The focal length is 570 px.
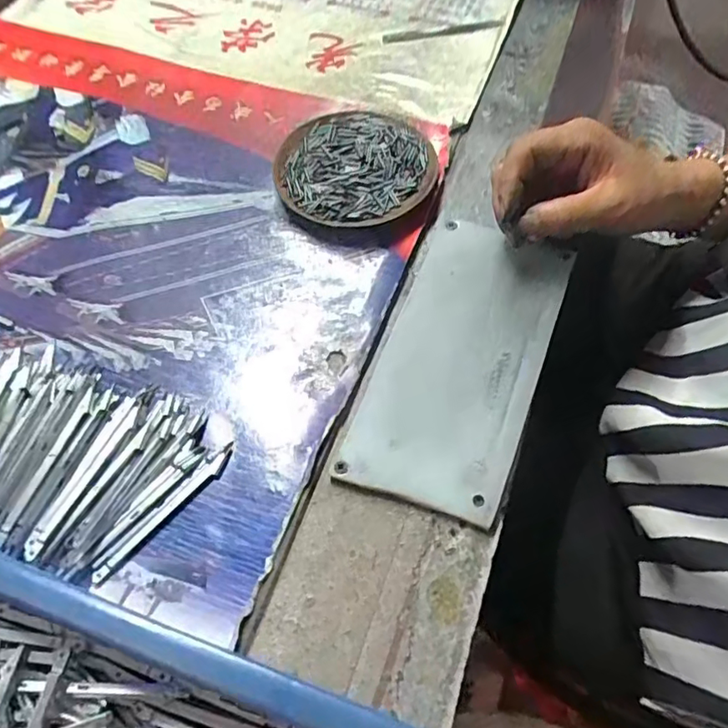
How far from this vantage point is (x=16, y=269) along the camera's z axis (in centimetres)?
39.6

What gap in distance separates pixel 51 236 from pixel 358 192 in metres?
0.223

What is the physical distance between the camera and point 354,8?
1.850 ft

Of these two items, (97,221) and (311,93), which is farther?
(311,93)

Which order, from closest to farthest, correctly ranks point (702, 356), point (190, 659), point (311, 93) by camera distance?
point (190, 659), point (702, 356), point (311, 93)

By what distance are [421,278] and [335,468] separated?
143mm

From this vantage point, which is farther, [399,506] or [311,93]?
[311,93]

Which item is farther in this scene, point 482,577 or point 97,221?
point 97,221

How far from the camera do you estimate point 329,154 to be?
436 mm

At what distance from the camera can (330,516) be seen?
316 millimetres

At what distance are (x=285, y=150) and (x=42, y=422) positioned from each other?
25.6 cm

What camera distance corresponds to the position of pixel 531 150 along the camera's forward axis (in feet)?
1.115

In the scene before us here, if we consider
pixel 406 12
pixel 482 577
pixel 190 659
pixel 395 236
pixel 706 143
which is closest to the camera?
pixel 190 659

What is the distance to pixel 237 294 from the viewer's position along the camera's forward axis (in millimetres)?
384

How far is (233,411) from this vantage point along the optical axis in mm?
342

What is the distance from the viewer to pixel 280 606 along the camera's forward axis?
0.296 m

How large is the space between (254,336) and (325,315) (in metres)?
0.048

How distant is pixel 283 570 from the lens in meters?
0.304

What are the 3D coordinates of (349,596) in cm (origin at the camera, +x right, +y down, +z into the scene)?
(-0.8, 12.1, 29.6)

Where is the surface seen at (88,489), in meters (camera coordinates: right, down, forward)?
(-0.148, 0.068, 0.307)

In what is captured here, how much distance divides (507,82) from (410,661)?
1.470 feet

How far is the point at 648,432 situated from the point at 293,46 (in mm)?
456

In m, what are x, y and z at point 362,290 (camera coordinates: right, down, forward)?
(-0.001, -0.049, 0.383)
